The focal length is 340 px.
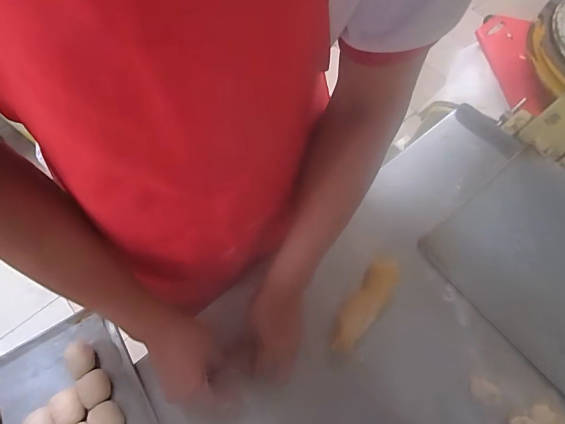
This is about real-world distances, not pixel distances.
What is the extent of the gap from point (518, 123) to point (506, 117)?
0.03 m

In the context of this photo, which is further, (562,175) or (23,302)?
(23,302)

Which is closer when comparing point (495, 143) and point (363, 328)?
point (363, 328)

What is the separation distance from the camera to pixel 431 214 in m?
0.64

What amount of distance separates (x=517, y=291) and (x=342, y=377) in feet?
1.05

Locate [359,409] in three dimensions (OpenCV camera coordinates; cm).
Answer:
(11.1, 28.4, 51.7)

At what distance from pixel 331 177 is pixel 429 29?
0.17m

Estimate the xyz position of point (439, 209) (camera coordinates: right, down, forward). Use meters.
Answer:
(0.289, -0.007, 0.638)

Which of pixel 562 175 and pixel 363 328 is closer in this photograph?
pixel 363 328

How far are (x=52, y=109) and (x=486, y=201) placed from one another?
26.30 inches

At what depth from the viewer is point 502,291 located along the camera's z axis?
0.58 meters

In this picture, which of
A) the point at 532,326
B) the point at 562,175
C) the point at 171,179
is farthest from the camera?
the point at 562,175

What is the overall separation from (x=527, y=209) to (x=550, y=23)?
0.43 meters

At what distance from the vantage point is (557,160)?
0.67m

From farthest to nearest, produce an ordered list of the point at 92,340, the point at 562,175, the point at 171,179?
the point at 562,175 > the point at 92,340 > the point at 171,179

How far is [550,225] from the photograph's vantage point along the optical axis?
0.61 meters

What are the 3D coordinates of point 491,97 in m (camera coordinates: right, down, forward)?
(0.493, -0.273, 0.806)

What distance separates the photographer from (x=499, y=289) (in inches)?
22.79

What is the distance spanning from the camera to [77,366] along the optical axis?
0.49m

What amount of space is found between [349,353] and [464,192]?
1.182ft

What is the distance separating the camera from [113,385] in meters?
0.50

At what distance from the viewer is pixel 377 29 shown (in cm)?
24.6

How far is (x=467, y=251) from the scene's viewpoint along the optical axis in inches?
23.79
